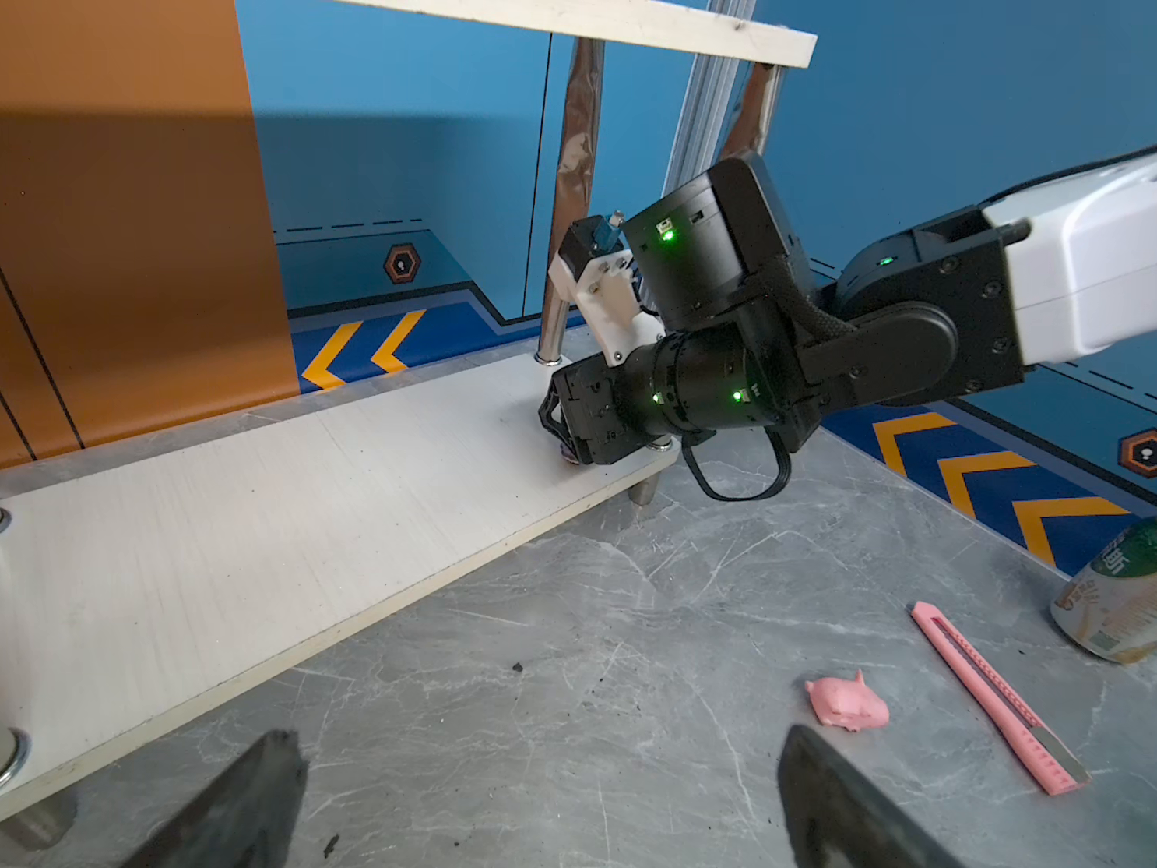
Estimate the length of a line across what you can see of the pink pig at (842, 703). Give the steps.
True span ~ 4.2 cm
Edges: (814, 710), (878, 696)
Span in pixels = sqrt((878 - 814)**2 + (710 - 696)**2) = 66 px
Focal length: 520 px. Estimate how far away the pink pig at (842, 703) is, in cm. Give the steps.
Depth = focal length * true span / span in pixels = 520 * 4.2 / 66 = 33.1 cm
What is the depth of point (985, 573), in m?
0.508
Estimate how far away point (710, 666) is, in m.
0.392
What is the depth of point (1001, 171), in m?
0.539
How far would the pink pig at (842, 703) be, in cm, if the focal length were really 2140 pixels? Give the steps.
Depth = focal length * true span / span in pixels = 2140 * 4.2 / 66 = 136.2 cm
